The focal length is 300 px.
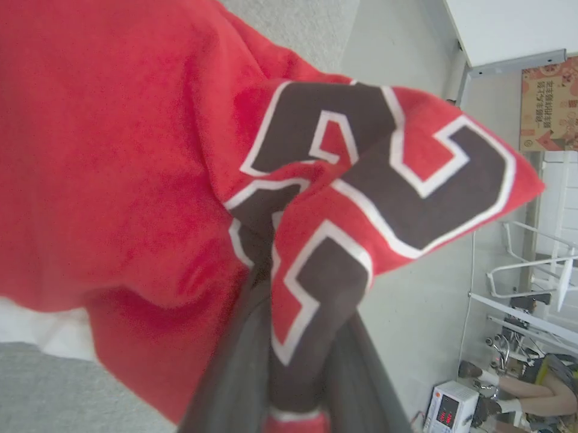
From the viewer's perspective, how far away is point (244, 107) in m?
0.095

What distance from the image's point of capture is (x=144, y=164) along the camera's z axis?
0.291 ft

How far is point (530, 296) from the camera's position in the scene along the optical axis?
2373 millimetres

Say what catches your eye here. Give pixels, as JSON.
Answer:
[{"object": "garment", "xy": [48, 150]}]

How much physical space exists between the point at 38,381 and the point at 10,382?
0.038 ft

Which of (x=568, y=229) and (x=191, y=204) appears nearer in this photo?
(x=191, y=204)

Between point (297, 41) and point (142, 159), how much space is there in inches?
6.28

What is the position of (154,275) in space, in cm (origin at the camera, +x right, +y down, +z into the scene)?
(-4.1, 1.8, 8.9)

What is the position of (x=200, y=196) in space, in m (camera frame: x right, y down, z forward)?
(-0.027, -0.006, 0.091)

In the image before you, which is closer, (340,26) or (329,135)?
(329,135)

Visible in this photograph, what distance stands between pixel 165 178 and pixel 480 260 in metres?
2.325

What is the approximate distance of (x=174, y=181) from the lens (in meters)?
0.090

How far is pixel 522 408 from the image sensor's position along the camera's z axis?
2.014m

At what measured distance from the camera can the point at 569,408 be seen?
1.932 m

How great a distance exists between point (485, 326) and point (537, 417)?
0.673 meters

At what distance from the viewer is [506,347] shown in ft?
8.371

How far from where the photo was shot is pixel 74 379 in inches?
5.17

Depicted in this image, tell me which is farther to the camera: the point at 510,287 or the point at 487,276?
the point at 510,287
